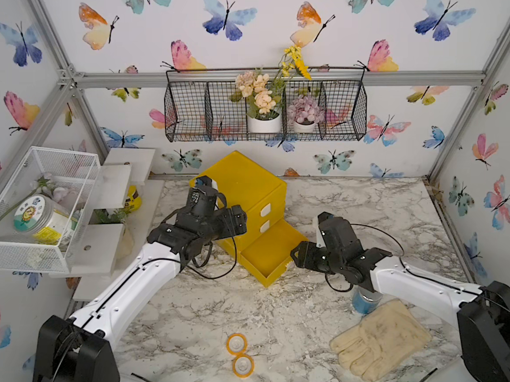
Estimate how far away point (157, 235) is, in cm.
58.3
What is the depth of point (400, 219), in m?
1.12
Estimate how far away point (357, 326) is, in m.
0.89
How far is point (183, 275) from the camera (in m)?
0.98
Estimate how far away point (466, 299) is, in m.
0.48
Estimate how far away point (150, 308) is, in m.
0.92
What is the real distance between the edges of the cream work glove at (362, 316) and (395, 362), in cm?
12.9
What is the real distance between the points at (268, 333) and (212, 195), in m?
0.44
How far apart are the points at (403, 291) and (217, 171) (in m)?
0.58
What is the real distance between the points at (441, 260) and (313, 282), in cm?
40.9
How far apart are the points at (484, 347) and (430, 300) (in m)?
0.10
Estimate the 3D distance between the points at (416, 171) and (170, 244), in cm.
102.9
